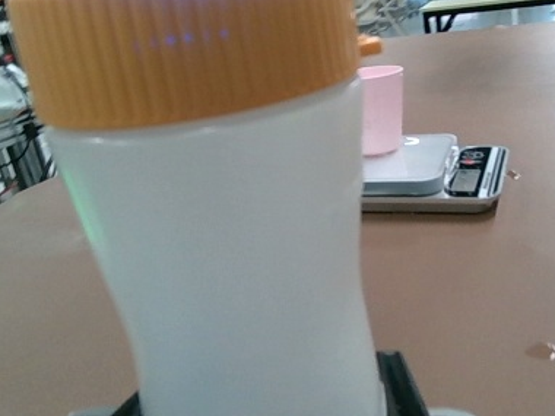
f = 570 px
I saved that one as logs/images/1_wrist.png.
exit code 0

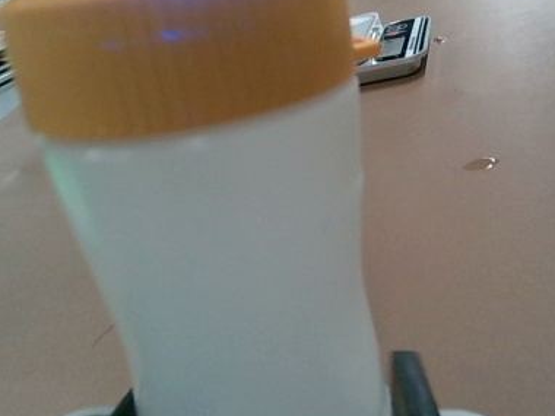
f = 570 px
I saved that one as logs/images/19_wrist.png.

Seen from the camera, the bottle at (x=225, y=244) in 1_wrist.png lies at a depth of eighty millimetres.
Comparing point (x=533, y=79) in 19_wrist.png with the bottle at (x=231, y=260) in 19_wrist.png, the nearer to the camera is the bottle at (x=231, y=260) in 19_wrist.png.
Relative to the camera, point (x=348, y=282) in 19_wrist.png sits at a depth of one hundred fifteen millimetres.
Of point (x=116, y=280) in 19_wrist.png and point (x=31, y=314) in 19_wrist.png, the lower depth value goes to point (x=116, y=280) in 19_wrist.png.
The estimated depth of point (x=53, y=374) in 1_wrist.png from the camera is four hundred six millimetres.
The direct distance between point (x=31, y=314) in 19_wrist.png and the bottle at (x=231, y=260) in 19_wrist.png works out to two hundred eighty-eight millimetres.
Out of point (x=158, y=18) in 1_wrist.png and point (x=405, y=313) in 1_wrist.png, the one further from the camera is point (x=405, y=313) in 1_wrist.png.
